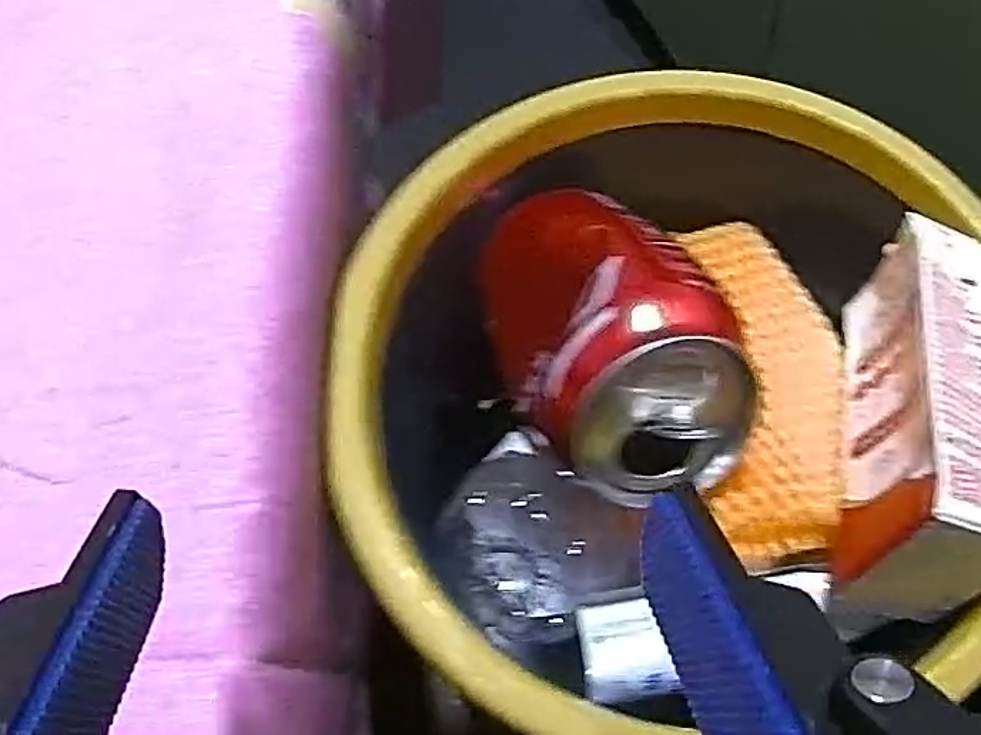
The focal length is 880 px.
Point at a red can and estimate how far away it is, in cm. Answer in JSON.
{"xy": [616, 345], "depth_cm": 21.9}
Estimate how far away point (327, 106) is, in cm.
25.7
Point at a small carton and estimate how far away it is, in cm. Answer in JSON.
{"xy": [941, 455], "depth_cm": 18.3}
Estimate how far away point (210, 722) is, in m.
0.16
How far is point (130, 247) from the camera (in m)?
0.23
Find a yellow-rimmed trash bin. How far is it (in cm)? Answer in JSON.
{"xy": [687, 151], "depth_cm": 30.8}
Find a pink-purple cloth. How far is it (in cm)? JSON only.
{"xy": [62, 49], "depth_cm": 28.3}
